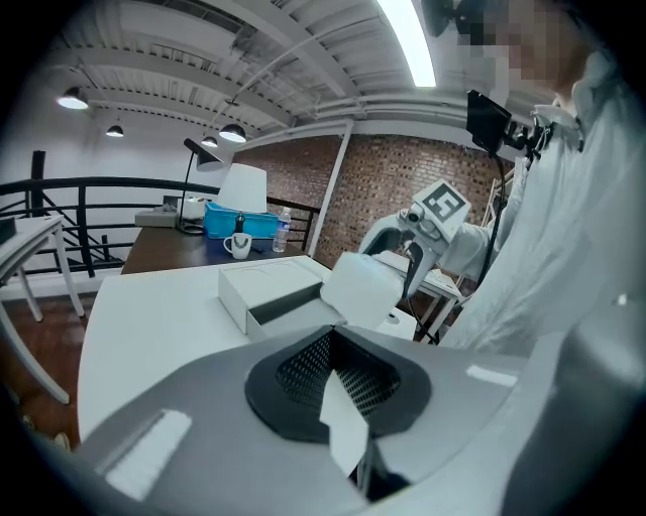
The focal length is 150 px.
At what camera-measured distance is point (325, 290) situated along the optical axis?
20.3cm

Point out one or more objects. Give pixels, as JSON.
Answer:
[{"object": "box", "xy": [267, 292]}, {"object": "pack", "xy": [360, 286]}]
